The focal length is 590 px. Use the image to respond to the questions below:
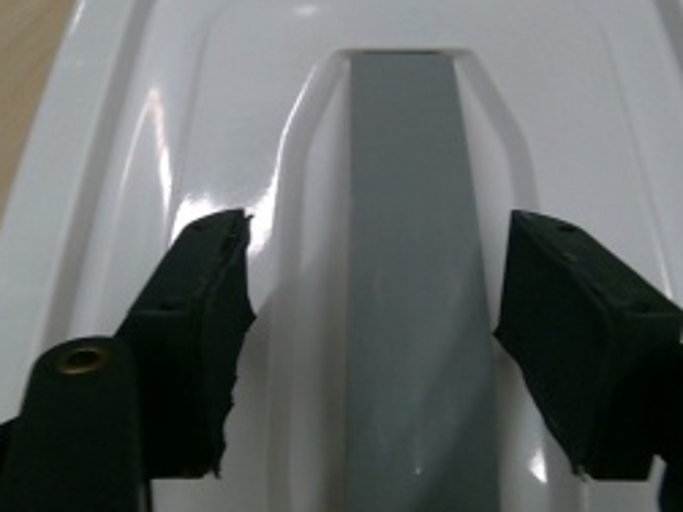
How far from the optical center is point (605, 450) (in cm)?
7.9

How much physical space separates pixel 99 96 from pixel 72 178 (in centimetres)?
2.3

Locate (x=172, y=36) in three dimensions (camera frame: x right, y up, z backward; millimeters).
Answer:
(-47, 61, -161)

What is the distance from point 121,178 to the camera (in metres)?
0.138

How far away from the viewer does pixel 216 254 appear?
0.088 meters

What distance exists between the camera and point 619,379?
7.5 cm

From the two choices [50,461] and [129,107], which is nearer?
[50,461]

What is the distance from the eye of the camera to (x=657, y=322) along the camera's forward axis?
0.072 metres

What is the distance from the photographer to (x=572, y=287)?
0.080 metres

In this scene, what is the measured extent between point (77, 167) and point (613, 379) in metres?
0.115

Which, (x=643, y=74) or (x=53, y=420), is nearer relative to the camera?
(x=53, y=420)

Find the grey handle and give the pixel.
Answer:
(409, 216)

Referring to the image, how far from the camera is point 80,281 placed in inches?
4.83

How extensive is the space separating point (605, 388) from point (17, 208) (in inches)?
4.71

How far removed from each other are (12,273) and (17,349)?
0.018 m

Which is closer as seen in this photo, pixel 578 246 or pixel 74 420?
pixel 74 420

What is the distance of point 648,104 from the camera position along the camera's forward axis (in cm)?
15.8

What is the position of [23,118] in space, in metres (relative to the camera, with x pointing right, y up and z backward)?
(-0.165, 0.071, -0.298)
